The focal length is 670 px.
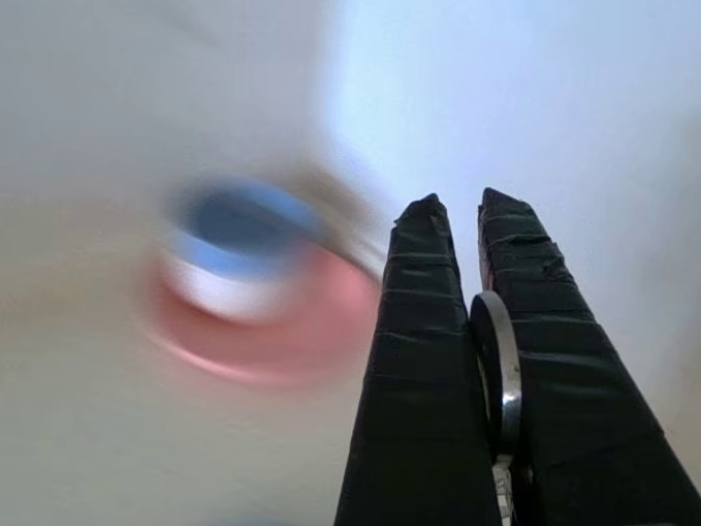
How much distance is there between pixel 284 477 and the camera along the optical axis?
45.3 centimetres

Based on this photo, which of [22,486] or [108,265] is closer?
[22,486]

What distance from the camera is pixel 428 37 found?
1.686 ft

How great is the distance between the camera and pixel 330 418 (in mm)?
493

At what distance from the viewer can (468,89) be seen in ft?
1.609

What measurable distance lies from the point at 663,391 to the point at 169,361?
14.36 inches

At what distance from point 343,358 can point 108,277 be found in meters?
0.218

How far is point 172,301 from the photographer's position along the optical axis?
1.889 ft

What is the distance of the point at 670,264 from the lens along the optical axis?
38.7 cm

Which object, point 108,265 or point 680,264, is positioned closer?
point 680,264

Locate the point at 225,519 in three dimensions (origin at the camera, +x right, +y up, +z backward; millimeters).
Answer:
(-75, -157, -427)

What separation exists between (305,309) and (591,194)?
257mm

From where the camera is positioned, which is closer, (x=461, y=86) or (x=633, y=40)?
(x=633, y=40)

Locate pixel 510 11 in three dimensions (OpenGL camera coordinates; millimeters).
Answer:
(108, 168, -439)

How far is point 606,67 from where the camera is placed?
15.31 inches

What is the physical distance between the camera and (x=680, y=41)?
34.6cm

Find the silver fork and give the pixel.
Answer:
(502, 371)

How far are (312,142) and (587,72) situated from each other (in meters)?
0.339
